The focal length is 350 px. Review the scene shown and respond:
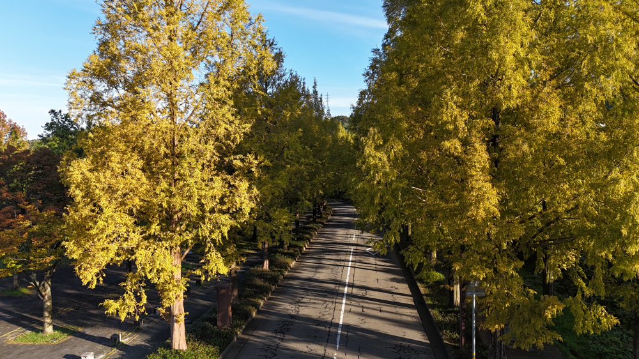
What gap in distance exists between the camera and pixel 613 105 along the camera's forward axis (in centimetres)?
888

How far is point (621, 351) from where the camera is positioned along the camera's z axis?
12.4m

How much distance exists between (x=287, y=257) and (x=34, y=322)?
593 inches

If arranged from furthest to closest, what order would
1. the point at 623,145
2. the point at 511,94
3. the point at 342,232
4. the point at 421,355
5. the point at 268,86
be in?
the point at 342,232 → the point at 268,86 → the point at 421,355 → the point at 511,94 → the point at 623,145

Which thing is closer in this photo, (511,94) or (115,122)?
(511,94)

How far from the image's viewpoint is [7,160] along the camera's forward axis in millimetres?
19891

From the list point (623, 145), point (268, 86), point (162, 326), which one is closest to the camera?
point (623, 145)

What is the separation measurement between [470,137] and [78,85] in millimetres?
11730

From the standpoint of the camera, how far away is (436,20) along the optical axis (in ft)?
37.9

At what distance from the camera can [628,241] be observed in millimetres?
6598

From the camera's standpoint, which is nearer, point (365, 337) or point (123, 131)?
point (123, 131)

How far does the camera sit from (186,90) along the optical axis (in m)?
11.5

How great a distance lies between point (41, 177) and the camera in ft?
66.1

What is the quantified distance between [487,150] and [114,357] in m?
15.0

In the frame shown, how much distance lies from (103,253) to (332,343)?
9.04 m

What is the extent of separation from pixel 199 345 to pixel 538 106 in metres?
13.4

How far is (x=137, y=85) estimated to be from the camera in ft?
37.6

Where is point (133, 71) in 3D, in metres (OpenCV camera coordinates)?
(-6.04, -3.51, 11.37)

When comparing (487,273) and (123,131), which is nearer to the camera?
(487,273)

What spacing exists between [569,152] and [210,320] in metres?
14.7

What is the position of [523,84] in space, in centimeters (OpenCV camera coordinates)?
(505, -235, 870)

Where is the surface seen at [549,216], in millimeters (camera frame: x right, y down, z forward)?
(5839, 931, 8883)

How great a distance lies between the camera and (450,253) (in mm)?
12891
